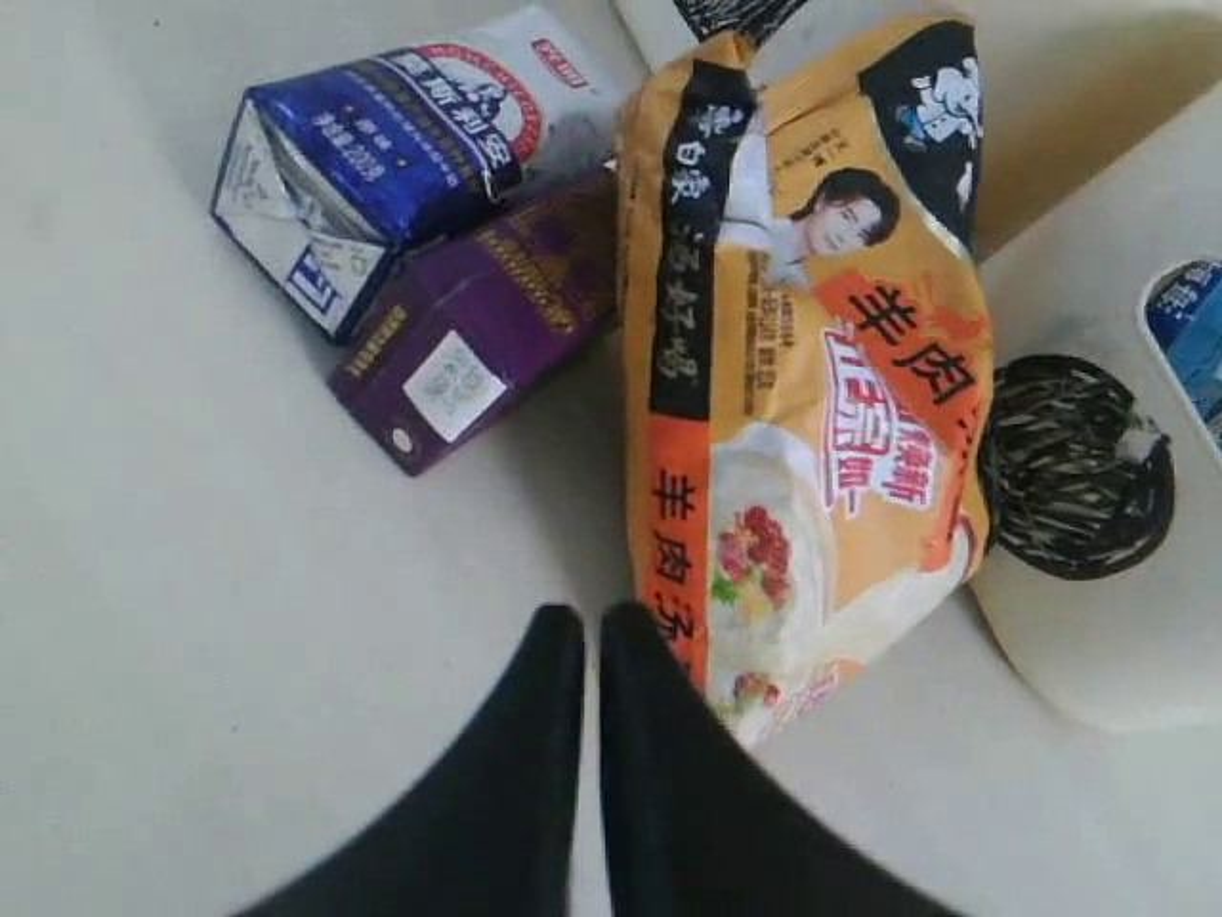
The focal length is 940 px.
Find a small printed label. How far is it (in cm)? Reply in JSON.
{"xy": [451, 390], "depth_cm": 19.5}
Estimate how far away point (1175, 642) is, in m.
0.267
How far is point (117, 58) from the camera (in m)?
0.231
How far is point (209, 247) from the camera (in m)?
0.221
